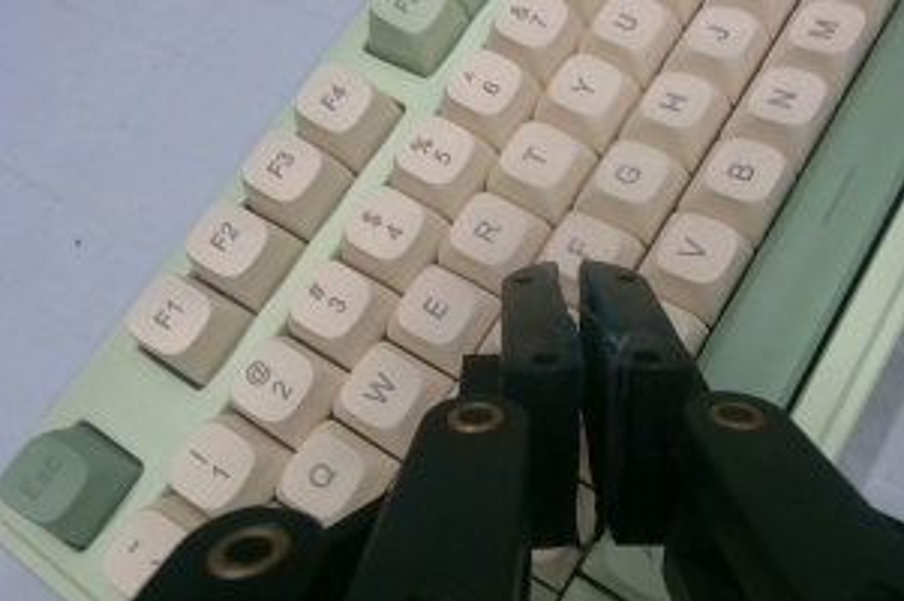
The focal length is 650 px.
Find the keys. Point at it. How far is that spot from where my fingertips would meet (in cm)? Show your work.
Where the fingertips would meet: at (564, 333), depth: about 10.8 cm
Keys: at (394, 226), depth: about 13.1 cm
Ahead = object depth - fingertip depth = 13.1 - 10.8 = 2.3 cm
Right of the fingertips: about -3.3 cm
Down from the fingertips: about -2.2 cm
Distance = sqrt(ahead^2 + right^2 + down^2) = sqrt(2.3^2 + (-3.3)^2 + (-2.2)^2) = 4.6 cm
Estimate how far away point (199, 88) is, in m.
0.205
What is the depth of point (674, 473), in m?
0.085
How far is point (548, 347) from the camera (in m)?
0.088
